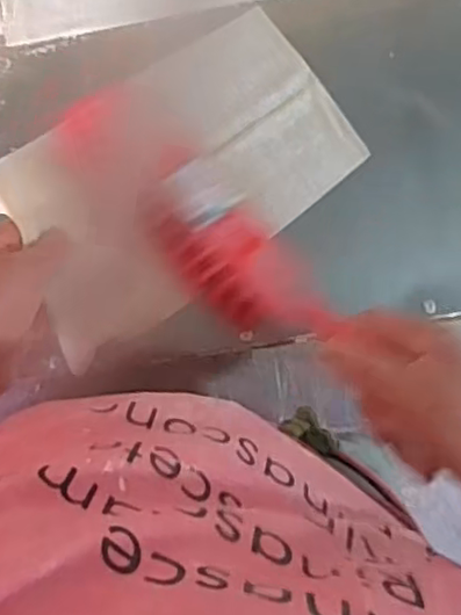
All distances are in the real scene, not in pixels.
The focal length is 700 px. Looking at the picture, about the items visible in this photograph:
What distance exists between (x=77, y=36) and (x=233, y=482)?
31.3 cm

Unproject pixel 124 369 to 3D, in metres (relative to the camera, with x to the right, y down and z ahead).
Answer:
(-0.072, 0.040, 0.476)

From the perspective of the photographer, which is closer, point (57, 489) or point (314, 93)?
point (57, 489)

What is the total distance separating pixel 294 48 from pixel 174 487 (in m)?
0.313

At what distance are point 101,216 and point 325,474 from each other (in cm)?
20.8

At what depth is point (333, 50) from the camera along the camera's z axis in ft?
1.562

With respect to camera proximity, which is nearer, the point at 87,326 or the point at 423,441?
the point at 423,441

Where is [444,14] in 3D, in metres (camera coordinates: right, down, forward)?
(0.149, -0.205, 0.484)

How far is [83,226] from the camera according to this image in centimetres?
44.6

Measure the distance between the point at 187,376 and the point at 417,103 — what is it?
246 millimetres

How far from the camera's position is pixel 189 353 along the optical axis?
48.0 centimetres

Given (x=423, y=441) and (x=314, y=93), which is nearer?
(x=423, y=441)

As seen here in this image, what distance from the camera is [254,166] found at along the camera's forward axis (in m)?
0.469

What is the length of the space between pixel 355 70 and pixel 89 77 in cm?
18.4

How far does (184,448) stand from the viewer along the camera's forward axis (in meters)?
0.313

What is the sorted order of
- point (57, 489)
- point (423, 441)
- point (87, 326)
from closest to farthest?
point (57, 489) → point (423, 441) → point (87, 326)

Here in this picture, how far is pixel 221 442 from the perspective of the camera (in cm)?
32.7

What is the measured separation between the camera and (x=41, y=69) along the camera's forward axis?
17.83 inches

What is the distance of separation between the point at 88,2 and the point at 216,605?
0.389m

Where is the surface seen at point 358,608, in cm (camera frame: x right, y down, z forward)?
(3.7, 8.9, 23.4)

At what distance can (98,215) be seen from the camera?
1.474ft

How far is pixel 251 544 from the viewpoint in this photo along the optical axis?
26.1 cm

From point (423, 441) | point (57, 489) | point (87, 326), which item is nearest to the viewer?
point (57, 489)
